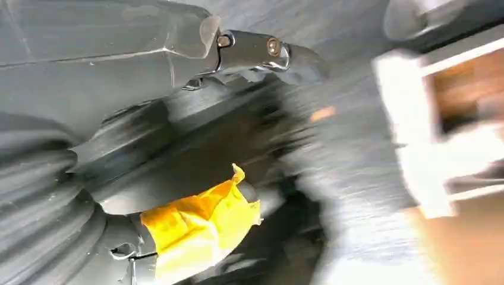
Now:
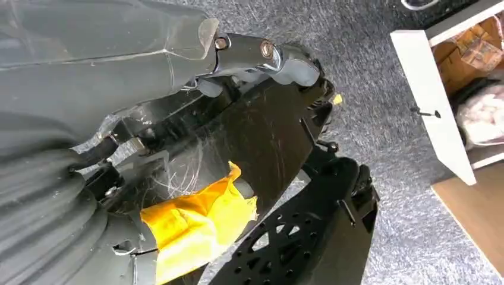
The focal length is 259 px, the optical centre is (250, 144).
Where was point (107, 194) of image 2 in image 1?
hidden
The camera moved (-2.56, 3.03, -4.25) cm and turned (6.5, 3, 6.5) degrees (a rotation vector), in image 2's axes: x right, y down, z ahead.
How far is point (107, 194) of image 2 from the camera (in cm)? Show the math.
In image 1: hidden, so can't triangulate
Estimated depth ~ 16.9 cm
